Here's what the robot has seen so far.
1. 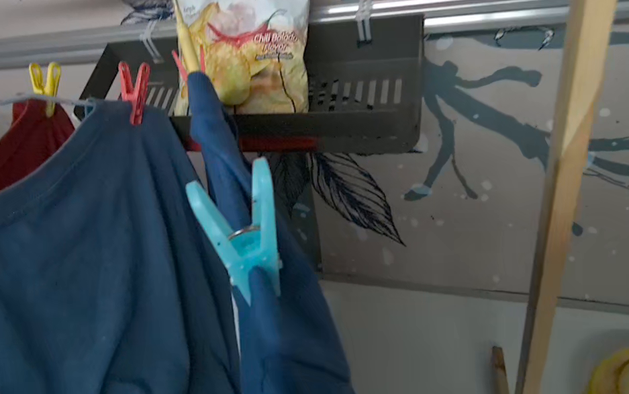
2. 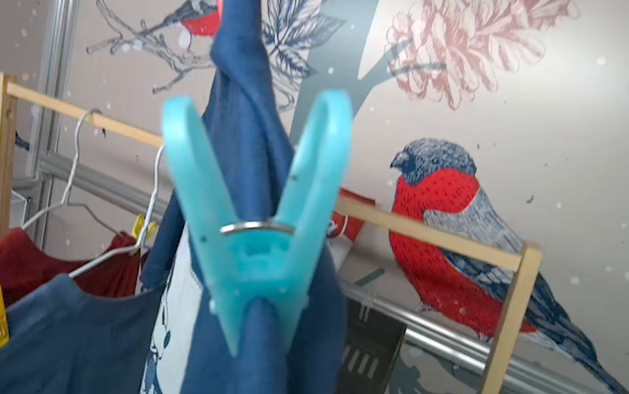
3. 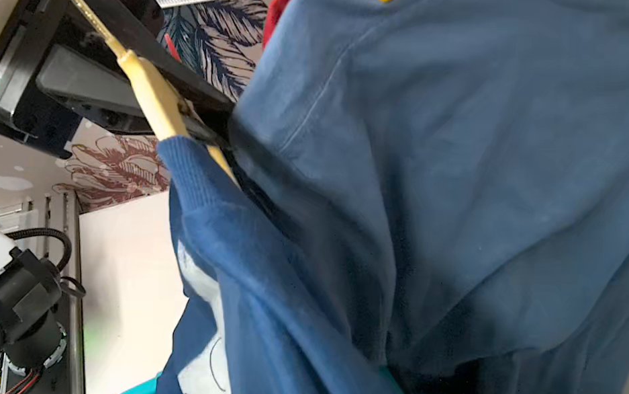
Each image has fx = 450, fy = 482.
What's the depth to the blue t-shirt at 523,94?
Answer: 275mm.
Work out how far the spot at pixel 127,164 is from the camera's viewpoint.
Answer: 806mm.
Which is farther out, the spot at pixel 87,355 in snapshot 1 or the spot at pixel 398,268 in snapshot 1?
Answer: The spot at pixel 398,268 in snapshot 1.
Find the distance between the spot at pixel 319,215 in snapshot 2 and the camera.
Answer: 88mm.
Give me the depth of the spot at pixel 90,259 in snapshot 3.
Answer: 674mm.
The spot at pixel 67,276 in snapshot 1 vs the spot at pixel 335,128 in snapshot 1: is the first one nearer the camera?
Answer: Yes.
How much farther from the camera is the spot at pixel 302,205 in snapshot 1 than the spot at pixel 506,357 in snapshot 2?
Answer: 372mm.
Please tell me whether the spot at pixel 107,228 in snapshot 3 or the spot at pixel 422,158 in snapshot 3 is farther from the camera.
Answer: The spot at pixel 107,228 in snapshot 3.
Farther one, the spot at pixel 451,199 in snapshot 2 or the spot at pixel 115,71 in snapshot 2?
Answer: The spot at pixel 115,71 in snapshot 2.
